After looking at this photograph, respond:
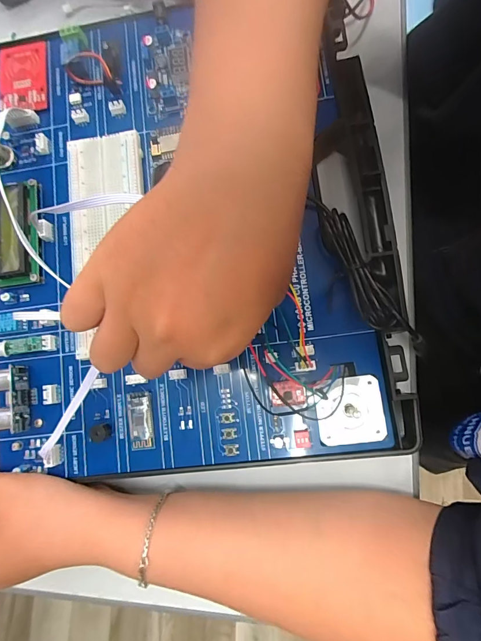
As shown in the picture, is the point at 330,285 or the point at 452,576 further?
the point at 330,285

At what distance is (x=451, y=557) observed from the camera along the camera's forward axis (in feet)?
0.644

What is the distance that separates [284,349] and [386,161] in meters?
0.188

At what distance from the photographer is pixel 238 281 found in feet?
0.477

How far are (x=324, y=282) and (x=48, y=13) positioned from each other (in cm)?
37.2

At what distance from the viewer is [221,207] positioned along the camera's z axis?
0.138m

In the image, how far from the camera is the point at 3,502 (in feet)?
0.706

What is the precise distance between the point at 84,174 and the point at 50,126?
0.062 m

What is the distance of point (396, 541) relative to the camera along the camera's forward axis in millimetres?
206

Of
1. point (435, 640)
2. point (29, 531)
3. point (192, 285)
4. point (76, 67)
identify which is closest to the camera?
point (192, 285)

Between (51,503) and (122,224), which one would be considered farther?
(51,503)

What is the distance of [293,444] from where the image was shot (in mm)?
233

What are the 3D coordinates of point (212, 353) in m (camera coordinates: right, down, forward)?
(-0.012, 0.014, 0.152)

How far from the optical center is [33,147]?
282mm

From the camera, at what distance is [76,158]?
26.9 centimetres

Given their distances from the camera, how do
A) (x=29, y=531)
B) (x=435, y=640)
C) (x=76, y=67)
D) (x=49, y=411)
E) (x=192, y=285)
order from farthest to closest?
(x=76, y=67), (x=49, y=411), (x=29, y=531), (x=435, y=640), (x=192, y=285)

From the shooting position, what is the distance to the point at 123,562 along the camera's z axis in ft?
0.695

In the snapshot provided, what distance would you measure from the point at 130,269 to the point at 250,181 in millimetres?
59

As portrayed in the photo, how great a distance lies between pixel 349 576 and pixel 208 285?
6.96 inches

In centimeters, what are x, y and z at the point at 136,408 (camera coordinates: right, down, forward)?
(-7.1, 6.0, 24.3)

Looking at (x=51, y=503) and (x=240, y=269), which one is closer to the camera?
(x=240, y=269)

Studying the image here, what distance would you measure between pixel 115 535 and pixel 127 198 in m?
0.197

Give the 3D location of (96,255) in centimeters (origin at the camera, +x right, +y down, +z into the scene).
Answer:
(-6.1, -2.7, 15.3)
